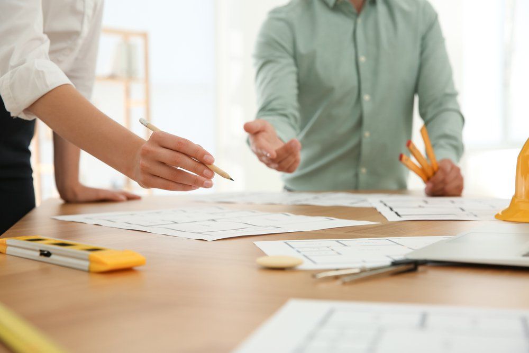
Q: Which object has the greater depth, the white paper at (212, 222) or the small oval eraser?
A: The white paper
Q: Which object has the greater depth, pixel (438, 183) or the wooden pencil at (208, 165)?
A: Pixel (438, 183)
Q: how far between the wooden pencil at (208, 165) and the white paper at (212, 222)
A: 0.12 m
